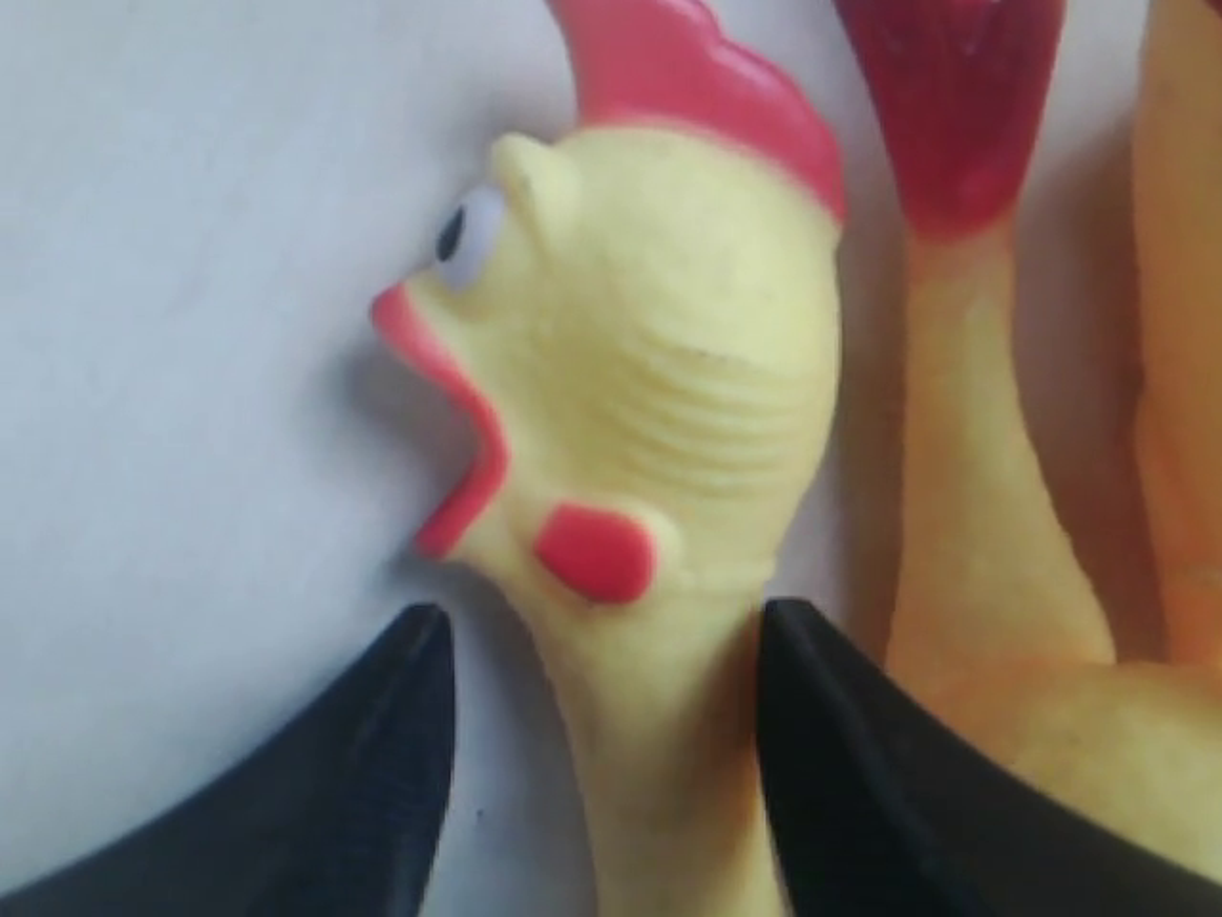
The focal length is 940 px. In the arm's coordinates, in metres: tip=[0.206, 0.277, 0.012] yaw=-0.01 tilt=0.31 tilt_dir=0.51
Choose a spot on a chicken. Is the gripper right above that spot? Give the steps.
Chicken: pixel (625, 304)
Spot straight below the gripper: (603, 667)
Offset right in the image ≈ -0.002 m
Offset up in the image ≈ 0.047 m
Image right, in the arm's axes = (cos(yaw), sin(yaw)) = (cos(-0.01), sin(-0.01)) = (1.000, -0.010)
Image up, in the arm's axes = (-sin(yaw), cos(yaw)) = (0.010, 1.000)
Move = offset right × image right + offset up × image up = -0.002 × (1.000, -0.010) + 0.047 × (0.010, 1.000) = (-0.002, 0.047) m
Target = tip + move = (0.206, 0.277) + (-0.002, 0.047) = (0.204, 0.324) m
Distance to move = √((-0.002)² + 0.047²) = 0.047 m
Lined up (within 0.02 m)? 0.047 ≥ 0.02, so no
